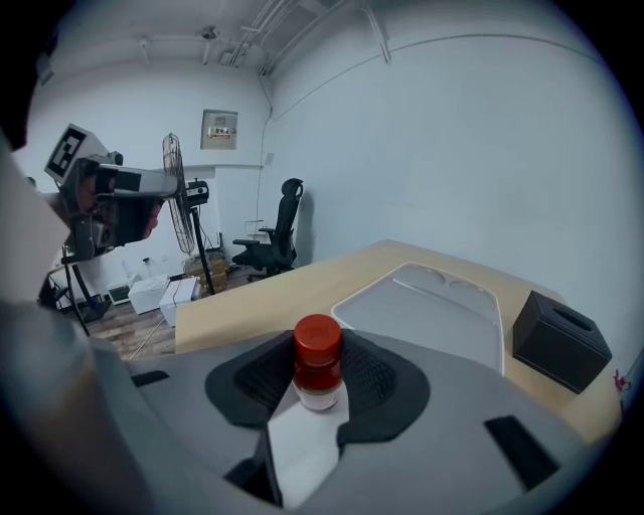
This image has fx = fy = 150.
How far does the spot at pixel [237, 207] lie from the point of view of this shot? 75.3 inches
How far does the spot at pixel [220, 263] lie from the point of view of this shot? 69.2 inches
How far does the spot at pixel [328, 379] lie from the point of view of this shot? 3.5 inches
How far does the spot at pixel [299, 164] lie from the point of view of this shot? 57.2 inches
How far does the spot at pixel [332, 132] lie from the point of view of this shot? 42.3 inches
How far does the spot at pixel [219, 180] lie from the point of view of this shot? 64.8 inches
